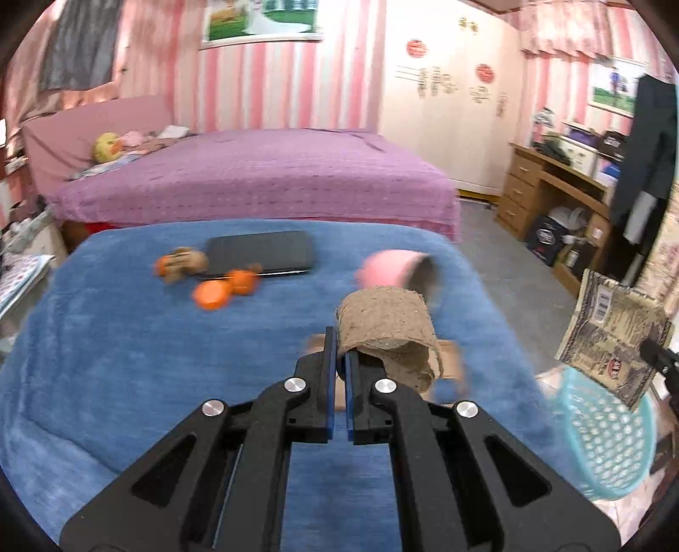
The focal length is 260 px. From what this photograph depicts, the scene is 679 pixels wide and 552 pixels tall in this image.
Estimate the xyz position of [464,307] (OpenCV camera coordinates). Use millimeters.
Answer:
(156, 47, 298)

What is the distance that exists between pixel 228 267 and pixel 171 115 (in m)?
3.068

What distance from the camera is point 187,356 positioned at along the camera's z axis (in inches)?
8.60

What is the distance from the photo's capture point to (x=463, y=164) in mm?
2260

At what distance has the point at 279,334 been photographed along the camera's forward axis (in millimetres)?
257

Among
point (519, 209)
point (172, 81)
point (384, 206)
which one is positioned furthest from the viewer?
point (172, 81)

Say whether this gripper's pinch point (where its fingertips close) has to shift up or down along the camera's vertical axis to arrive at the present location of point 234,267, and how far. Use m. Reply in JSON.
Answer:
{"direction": "up", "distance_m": 0.038}

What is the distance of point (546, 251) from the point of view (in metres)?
1.491

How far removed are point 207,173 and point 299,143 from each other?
69.3 centimetres

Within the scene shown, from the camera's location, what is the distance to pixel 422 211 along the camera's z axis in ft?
3.266

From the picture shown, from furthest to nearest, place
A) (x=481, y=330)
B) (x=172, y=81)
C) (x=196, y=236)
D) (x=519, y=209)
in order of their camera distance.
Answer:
1. (x=172, y=81)
2. (x=519, y=209)
3. (x=196, y=236)
4. (x=481, y=330)

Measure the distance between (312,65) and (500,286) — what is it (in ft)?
8.626

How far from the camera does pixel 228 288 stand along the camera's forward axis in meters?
0.294

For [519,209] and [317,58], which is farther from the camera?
[317,58]

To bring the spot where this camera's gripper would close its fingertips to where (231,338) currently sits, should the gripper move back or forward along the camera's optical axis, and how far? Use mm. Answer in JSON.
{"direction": "forward", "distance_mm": 115}

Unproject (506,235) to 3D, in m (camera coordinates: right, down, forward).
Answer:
(1.354, -0.281, 1.812)

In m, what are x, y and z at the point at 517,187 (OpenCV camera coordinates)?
(1.454, -0.672, 1.699)

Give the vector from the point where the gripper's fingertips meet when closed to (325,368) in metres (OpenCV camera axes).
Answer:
(-0.005, 0.001, -0.041)

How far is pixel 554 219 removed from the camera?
4.828ft

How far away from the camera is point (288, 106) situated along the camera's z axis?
2341 mm

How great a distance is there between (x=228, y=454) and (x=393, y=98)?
2.423m

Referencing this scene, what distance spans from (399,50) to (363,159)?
1554 millimetres

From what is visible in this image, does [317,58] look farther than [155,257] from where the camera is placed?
Yes

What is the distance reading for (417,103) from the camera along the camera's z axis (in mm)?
1911

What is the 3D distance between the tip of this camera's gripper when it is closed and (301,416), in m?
0.064

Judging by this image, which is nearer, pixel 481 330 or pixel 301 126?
pixel 481 330

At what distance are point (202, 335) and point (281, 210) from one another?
0.761 m
